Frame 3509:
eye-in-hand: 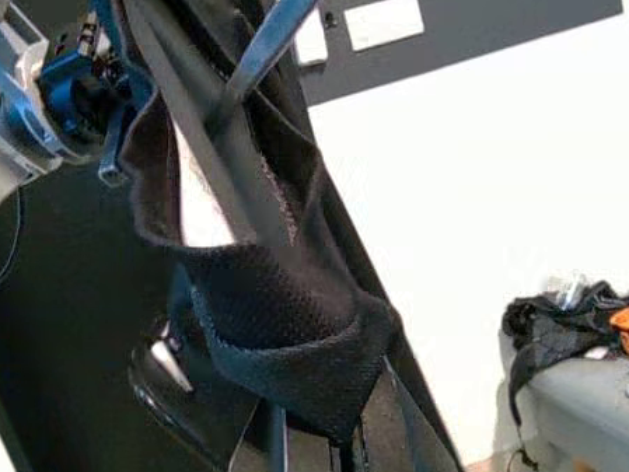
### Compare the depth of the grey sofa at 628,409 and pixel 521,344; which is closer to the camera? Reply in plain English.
The grey sofa at 628,409, it seems.

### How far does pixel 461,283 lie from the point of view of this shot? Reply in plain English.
Depth: 1.32m.

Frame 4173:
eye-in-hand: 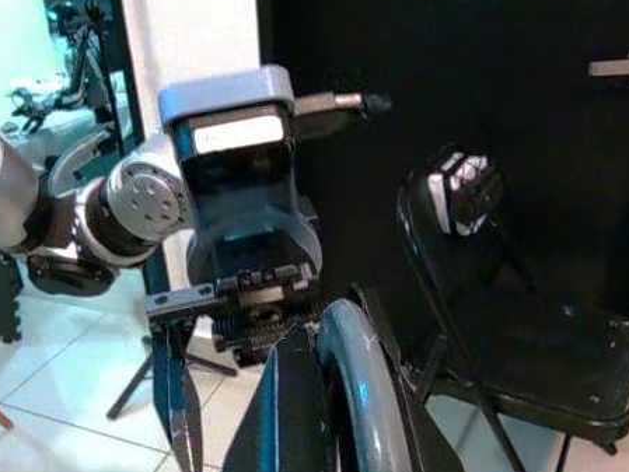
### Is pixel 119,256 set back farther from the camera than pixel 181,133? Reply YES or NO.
YES.

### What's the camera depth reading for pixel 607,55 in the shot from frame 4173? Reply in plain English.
About 1.05m from the camera.

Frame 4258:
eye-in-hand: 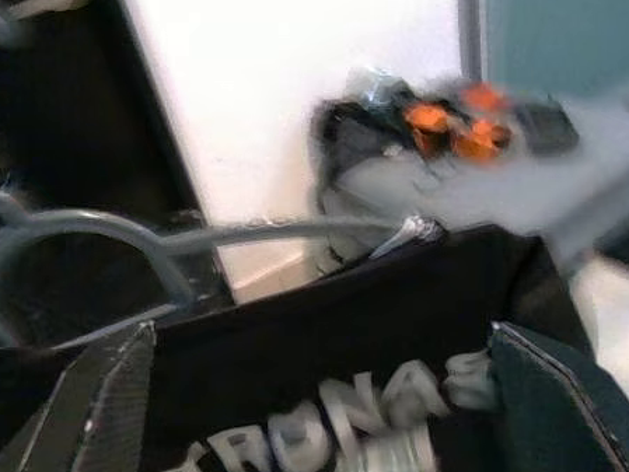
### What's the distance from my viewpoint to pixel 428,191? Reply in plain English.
The depth is 1.14m.

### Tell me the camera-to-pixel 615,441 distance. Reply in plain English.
I'd estimate 0.08m.

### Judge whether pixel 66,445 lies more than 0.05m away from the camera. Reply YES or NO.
YES.

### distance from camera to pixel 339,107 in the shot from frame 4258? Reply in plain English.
Maybe 1.25m.

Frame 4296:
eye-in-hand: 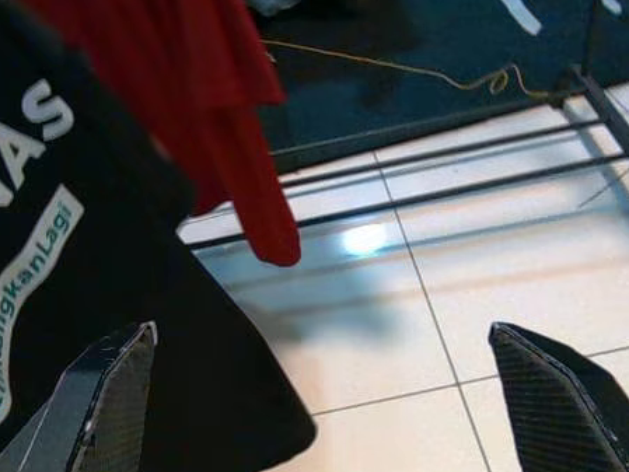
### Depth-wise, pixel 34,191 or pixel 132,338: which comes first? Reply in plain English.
Pixel 132,338 is closer.

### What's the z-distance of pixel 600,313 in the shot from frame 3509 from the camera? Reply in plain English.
1.22m from the camera.

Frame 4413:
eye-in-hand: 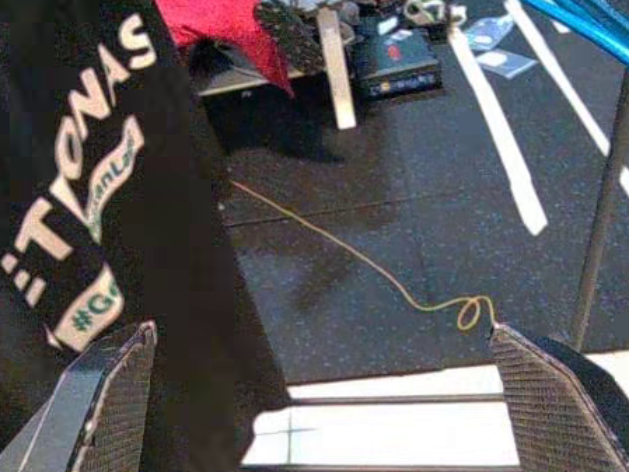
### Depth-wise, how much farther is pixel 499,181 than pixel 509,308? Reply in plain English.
0.24m, approximately.

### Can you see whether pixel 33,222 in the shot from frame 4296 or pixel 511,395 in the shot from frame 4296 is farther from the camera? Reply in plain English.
Pixel 33,222 in the shot from frame 4296 is the more distant one.

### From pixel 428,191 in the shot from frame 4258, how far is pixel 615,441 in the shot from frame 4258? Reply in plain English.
approx 1.08m

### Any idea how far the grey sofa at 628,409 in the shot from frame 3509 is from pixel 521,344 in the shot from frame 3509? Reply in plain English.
Looks like 0.30m.

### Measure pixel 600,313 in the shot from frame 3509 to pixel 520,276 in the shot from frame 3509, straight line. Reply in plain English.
It comes to 0.19m.

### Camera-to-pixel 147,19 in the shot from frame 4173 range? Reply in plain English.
Its depth is about 1.19m.

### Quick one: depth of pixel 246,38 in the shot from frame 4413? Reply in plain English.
Around 1.24m.

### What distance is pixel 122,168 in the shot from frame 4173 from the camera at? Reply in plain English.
It's roughly 0.36m from the lens.

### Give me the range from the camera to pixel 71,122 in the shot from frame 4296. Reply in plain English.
Its depth is about 0.39m.

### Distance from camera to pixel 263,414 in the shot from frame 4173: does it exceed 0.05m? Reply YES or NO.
YES.

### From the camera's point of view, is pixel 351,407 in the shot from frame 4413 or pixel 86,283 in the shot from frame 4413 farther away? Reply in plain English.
Looks like pixel 351,407 in the shot from frame 4413.

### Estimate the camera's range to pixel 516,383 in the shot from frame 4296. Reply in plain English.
It's roughly 0.11m from the lens.

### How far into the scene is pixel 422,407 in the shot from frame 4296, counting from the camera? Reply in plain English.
Around 0.94m.

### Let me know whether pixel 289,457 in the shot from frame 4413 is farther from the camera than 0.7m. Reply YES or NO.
YES.

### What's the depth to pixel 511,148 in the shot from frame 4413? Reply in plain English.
The camera is 1.38m from pixel 511,148 in the shot from frame 4413.

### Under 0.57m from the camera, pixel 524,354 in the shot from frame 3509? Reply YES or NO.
NO.

